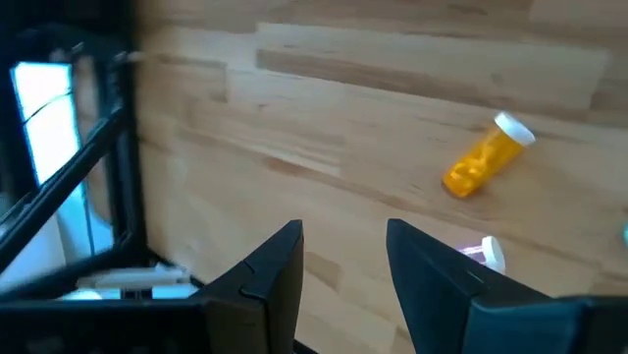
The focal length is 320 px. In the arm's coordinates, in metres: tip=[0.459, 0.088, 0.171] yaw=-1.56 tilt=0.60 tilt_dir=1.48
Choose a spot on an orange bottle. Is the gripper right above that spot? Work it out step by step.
Orange bottle: at (488, 156)
Going straight down, the gripper lands at: (462, 146)
Offset right in the picture ≈ 0.021 m
Offset up in the picture ≈ -0.003 m
Picture right, in the arm's axes = (cos(yaw), sin(yaw)) = (cos(-1.56), sin(-1.56)) = (0.011, -1.000)
Picture up, in the arm's axes = (-sin(yaw), cos(yaw)) = (1.000, 0.011)
Move = offset right × picture right + offset up × picture up = 0.021 × (0.011, -1.000) + (-0.003) × (1.000, 0.011) = (-0.003, -0.021) m
New position = tip + move = (0.459, 0.088) + (-0.003, -0.021) = (0.456, 0.067) m
Distance to move = √((-0.003)² + (-0.021)²) = 0.021 m
Lined up (within 0.02 m)? 0.021 ≥ 0.02, so no
